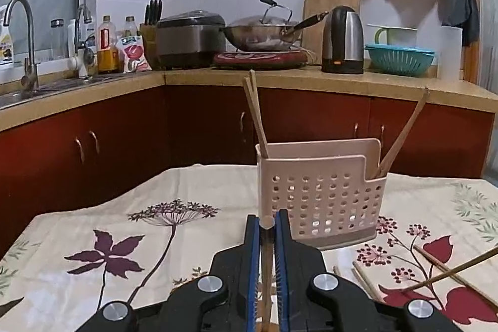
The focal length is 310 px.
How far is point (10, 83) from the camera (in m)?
0.888
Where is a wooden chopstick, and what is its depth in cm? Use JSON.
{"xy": [497, 307], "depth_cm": 26.3}
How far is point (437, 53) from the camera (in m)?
1.041
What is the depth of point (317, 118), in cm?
87.8
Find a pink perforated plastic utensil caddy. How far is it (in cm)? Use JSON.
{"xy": [326, 193], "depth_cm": 39.3}
